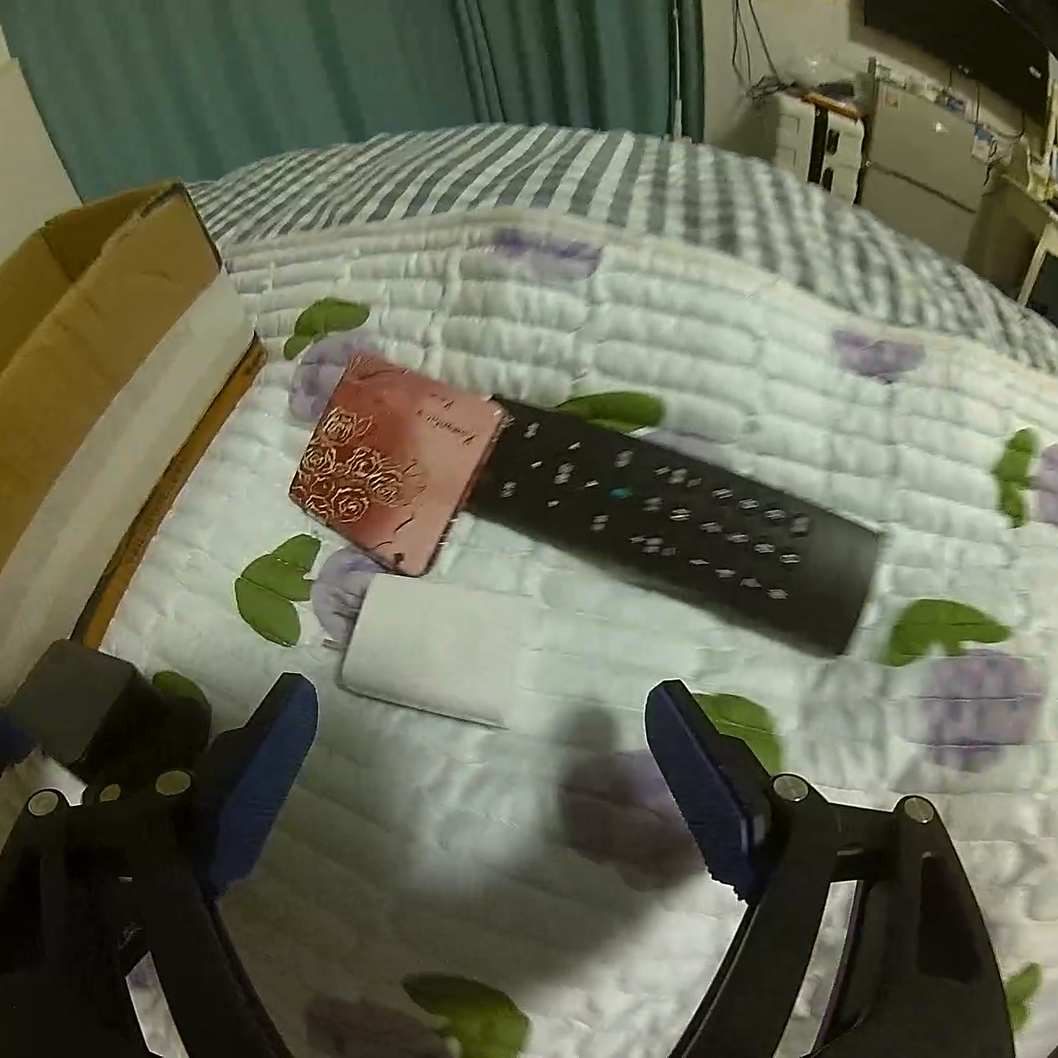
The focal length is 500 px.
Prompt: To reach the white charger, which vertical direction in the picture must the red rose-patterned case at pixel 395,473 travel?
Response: down

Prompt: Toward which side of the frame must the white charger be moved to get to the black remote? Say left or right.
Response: right

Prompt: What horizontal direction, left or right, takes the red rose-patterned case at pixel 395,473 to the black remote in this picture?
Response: right

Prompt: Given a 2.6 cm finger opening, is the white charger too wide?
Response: Yes.

